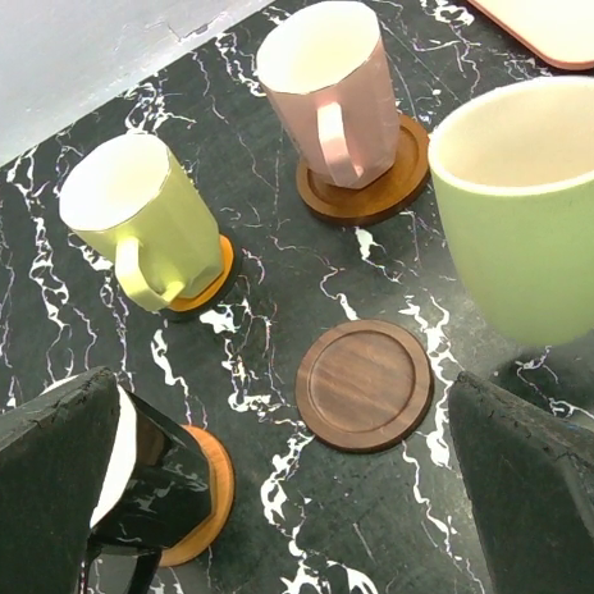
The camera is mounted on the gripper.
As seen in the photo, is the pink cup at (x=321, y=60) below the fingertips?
Nope.

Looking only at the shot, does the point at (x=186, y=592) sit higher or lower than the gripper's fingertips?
In the shot, the point at (x=186, y=592) appears lower than the gripper's fingertips.

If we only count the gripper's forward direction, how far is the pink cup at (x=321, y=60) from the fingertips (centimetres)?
Roughly 26.3 centimetres ahead of the tips.

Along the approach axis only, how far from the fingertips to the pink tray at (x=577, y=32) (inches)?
14.5 inches or so.

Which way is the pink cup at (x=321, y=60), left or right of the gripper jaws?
Pretty sure it's right.

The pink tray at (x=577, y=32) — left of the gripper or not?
Nope.

